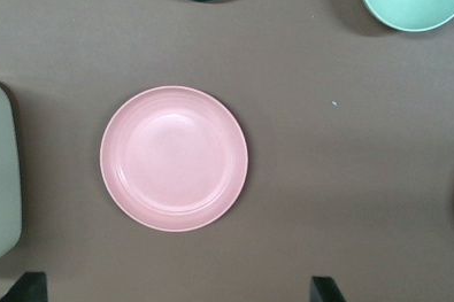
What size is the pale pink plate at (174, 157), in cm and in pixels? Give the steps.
Physical span: about 20.2 cm
Edges: (100, 159), (248, 159)
Apparent span = 248 - 100 = 148 px
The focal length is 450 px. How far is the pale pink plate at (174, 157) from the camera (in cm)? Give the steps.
Distance = focal length * physical span / apparent span = 450 * 20.2 / 148 = 61.4 cm
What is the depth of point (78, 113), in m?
0.620
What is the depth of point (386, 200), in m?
0.612
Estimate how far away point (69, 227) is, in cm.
64.0
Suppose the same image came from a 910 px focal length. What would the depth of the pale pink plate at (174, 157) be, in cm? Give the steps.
Distance = focal length * physical span / apparent span = 910 * 20.2 / 148 = 124.2 cm
